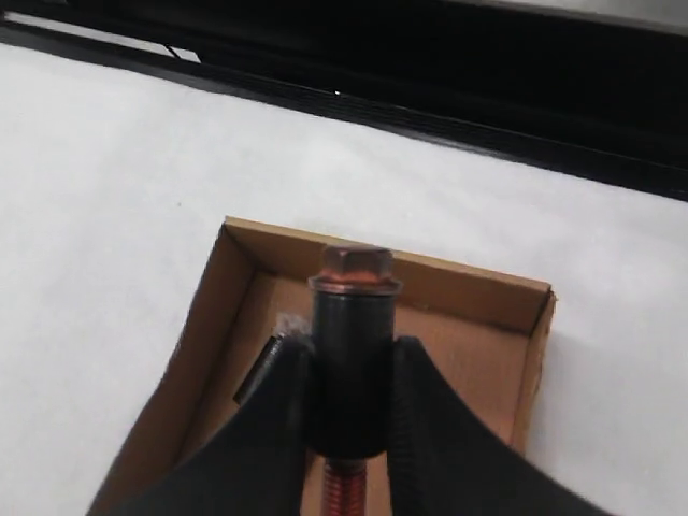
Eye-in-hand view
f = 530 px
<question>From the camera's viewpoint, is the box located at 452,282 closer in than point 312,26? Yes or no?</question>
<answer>yes</answer>
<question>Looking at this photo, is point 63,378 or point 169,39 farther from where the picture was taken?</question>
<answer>point 169,39</answer>
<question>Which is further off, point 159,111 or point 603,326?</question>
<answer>point 159,111</answer>
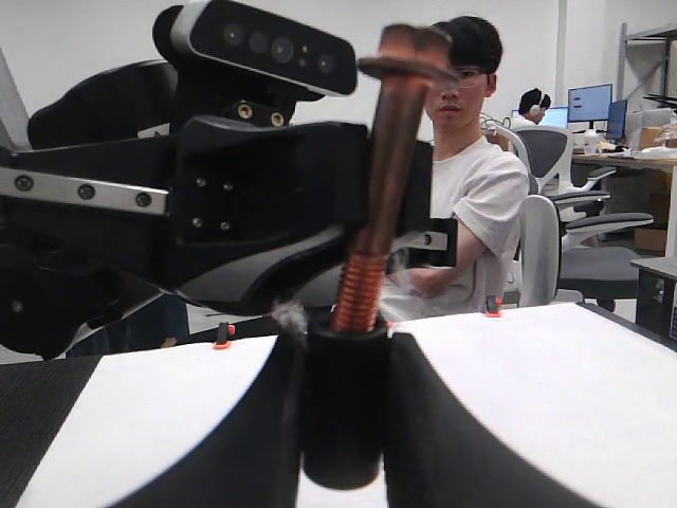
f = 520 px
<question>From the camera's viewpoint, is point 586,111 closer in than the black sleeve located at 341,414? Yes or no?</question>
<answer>no</answer>
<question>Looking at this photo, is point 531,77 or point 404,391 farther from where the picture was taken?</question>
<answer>point 531,77</answer>
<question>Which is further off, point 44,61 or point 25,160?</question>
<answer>point 44,61</answer>
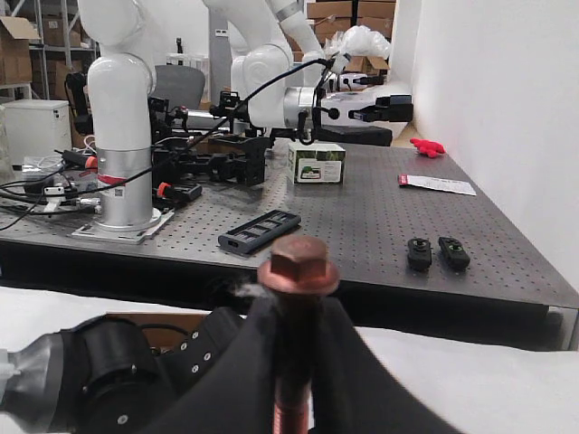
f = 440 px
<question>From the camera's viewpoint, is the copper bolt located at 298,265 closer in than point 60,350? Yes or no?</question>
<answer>yes</answer>
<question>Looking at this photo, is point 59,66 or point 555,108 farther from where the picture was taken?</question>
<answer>point 59,66</answer>
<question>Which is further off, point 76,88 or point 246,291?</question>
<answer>point 76,88</answer>
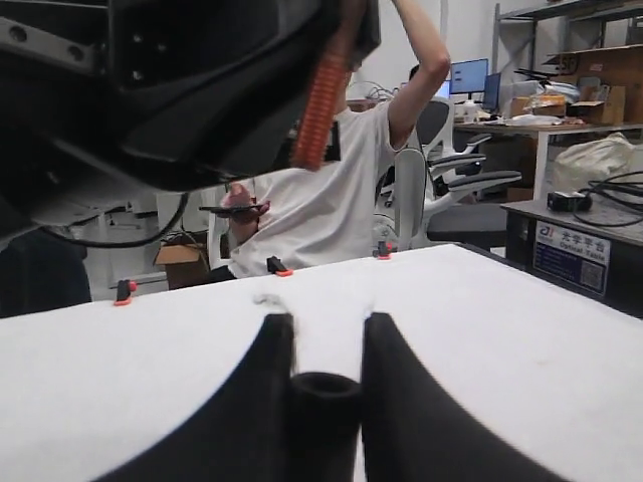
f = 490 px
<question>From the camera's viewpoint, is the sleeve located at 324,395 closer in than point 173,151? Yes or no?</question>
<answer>yes</answer>
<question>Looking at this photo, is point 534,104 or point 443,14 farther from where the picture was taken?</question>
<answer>point 443,14</answer>
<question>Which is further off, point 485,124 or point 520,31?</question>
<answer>point 520,31</answer>
